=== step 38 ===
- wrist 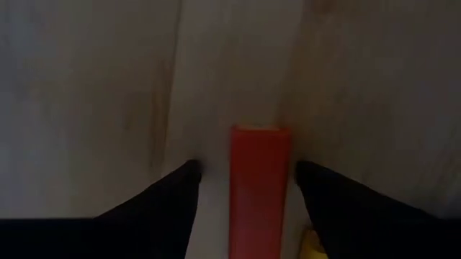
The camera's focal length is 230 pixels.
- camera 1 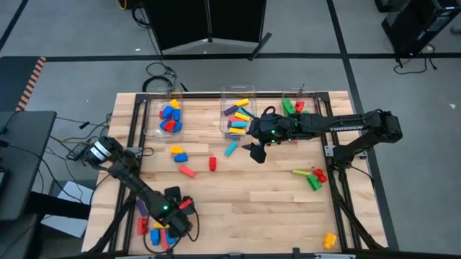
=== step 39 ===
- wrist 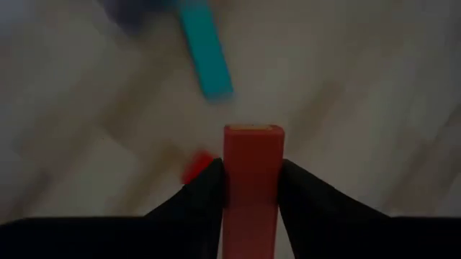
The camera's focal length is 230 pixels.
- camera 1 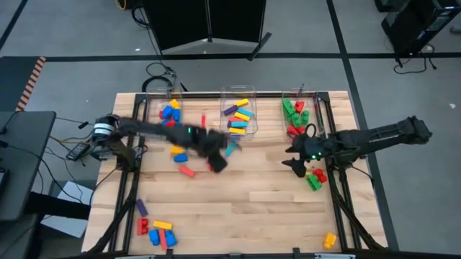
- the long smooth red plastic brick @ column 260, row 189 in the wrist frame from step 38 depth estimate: 3.4 inches
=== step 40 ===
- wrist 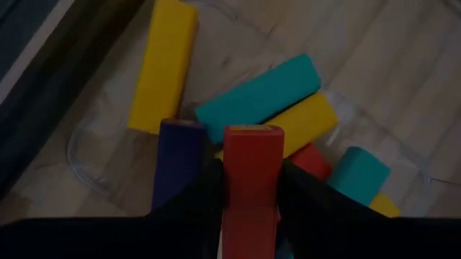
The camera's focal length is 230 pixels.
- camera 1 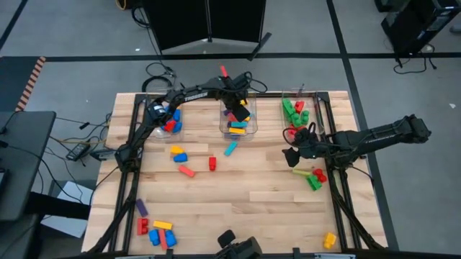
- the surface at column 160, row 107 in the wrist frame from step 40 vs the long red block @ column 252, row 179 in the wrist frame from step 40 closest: the long red block @ column 252, row 179 in the wrist frame from step 40
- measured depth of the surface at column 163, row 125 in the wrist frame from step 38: 3.7 inches
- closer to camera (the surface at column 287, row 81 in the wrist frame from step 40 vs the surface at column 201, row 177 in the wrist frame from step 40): the surface at column 201, row 177 in the wrist frame from step 40
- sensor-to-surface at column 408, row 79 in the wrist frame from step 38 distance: 3.4 inches
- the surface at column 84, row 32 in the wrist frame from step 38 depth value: 3.3 inches
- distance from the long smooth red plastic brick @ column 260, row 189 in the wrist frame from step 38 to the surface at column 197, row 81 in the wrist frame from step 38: 1.9 inches
